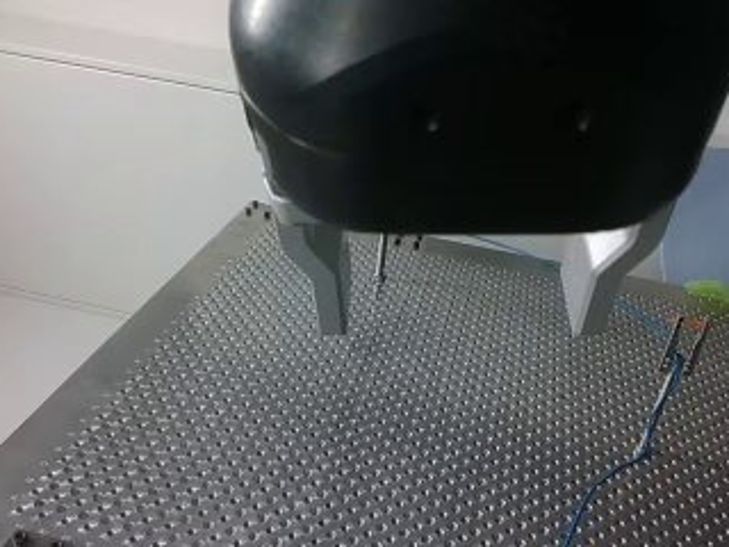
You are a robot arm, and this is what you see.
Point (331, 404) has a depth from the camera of 72.7 cm.
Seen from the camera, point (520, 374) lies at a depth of 80.1 cm.
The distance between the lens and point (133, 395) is 71.4 cm.
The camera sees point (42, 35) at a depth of 173.5 cm.
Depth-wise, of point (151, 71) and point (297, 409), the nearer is point (297, 409).
